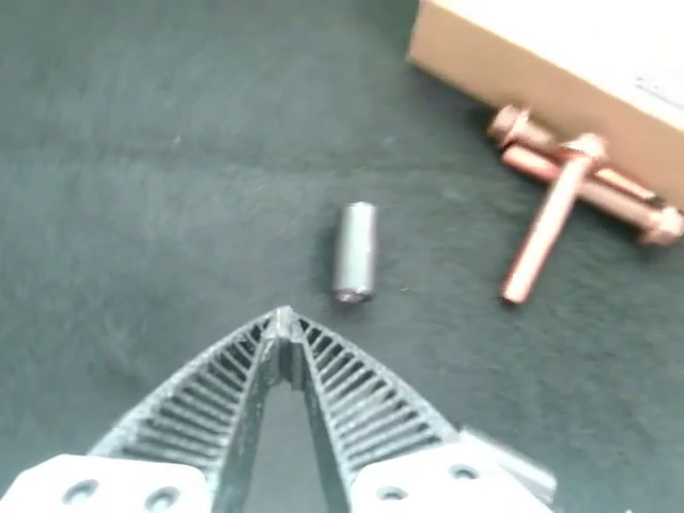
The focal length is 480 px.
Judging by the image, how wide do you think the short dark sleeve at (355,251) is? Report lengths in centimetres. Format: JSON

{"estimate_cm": 1.6}

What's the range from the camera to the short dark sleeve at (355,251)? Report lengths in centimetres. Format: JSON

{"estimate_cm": 18.2}

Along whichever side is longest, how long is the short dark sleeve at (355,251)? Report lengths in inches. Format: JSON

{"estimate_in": 1.6}

